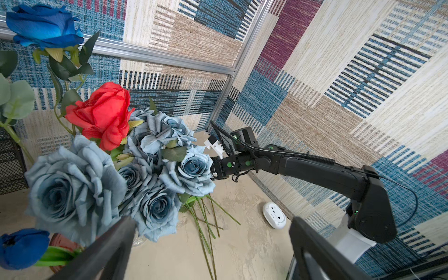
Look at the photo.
What is the separation between the fingertips and the grey-blue roses at (72,189) in centimeters? Tell me briefly.
roughly 13.4 cm
